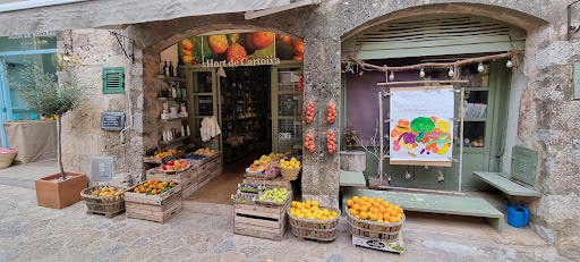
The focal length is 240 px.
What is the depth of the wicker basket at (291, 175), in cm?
388.1
